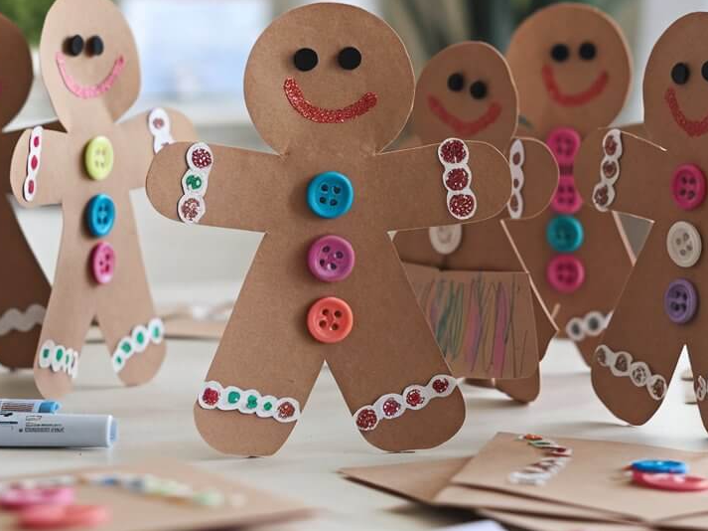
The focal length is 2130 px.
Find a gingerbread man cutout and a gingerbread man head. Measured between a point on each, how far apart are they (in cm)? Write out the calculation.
Gingerbread man cutout: at (327, 235), depth ≈ 105.3 cm
Gingerbread man head: at (329, 80), depth ≈ 106.0 cm
Gap across the image ≈ 7.7 cm
Depth gap = 106.0 - 105.3 = 0.7 cm
Distance = √(gap across the image² + depth gap²) = √(7.7² + 0.7²) = 7.7 cm
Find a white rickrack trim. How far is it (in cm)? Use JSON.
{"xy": [248, 402], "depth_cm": 103.6}
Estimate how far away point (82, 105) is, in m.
1.151
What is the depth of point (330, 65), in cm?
106.1
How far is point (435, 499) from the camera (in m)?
0.942
